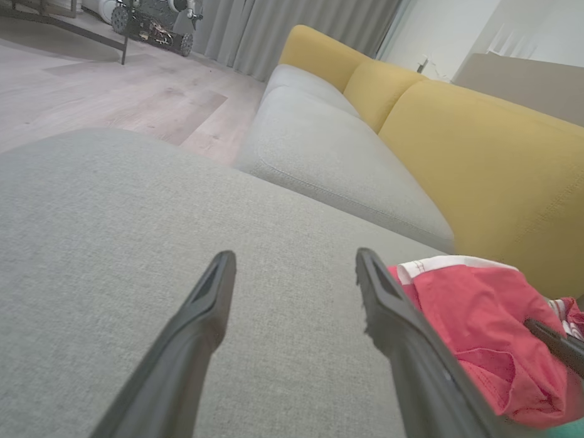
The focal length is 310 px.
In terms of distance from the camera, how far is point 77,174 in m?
0.30

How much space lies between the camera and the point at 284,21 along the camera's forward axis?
3276mm

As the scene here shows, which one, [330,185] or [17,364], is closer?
[17,364]

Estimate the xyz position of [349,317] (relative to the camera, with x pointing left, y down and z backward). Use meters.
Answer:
(-0.051, 0.089, -0.270)

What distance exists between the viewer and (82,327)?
0.18 metres

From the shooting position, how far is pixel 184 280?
0.775 ft

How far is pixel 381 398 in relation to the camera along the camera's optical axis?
0.714ft

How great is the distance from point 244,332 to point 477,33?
2.08 m

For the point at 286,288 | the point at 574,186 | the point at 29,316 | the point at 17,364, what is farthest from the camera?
the point at 574,186

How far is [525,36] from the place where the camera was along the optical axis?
1.59 metres

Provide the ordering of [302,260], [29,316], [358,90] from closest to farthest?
[29,316], [302,260], [358,90]

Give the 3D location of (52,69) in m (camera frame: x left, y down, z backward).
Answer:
(1.114, -0.695, -1.414)

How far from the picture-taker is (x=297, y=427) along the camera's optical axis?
18.1 centimetres

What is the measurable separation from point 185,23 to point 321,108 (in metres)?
2.40

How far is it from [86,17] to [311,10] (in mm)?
2103

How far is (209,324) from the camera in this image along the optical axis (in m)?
0.08

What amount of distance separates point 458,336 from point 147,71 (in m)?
2.32

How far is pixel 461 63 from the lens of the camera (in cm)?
172.4

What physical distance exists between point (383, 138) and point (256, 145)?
1.04 m

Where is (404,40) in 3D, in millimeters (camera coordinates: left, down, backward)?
(-989, -1574, -2729)

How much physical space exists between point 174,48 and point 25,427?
332.7 cm

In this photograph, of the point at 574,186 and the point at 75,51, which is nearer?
the point at 574,186

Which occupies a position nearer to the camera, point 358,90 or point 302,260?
point 302,260
